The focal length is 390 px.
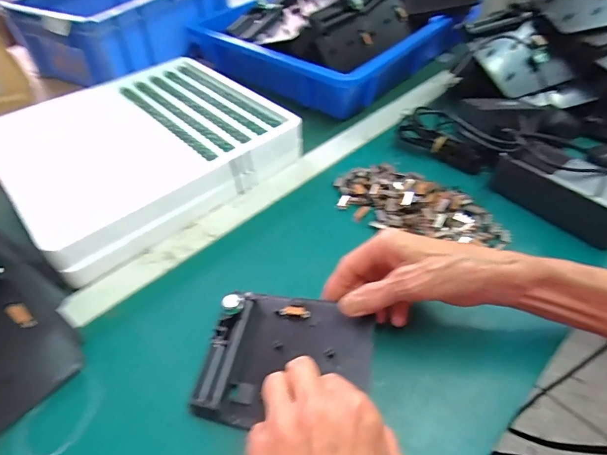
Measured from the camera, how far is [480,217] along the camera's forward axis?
438mm

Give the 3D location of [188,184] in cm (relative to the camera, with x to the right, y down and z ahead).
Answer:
(-12.6, -4.7, 41.5)

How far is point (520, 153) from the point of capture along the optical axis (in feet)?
1.41

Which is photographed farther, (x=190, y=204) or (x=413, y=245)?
(x=190, y=204)

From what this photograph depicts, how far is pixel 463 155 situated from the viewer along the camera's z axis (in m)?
0.50

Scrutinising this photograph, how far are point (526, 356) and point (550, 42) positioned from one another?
439mm

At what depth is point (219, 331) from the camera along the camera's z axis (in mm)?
331

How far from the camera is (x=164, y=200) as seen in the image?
0.40 metres

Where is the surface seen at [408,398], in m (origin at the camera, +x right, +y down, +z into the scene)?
(0.079, 0.132, 0.312)

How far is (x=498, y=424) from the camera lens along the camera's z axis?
0.31m

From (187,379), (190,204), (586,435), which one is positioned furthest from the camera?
(586,435)

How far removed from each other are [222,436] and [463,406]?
0.19 metres

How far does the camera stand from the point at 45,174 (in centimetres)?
41.8

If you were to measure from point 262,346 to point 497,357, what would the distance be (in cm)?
20.4

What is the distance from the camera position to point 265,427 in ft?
0.71

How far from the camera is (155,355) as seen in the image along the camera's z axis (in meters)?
0.32

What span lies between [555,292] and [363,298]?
0.14 metres

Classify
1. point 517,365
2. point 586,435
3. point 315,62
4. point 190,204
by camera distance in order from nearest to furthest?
point 517,365 → point 190,204 → point 315,62 → point 586,435

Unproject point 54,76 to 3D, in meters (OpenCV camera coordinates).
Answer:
(-0.467, -0.284, 0.686)

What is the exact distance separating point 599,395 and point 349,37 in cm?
109.5

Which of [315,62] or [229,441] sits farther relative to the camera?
[315,62]

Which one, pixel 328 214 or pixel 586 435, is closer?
pixel 328 214

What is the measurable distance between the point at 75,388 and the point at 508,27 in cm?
67.5
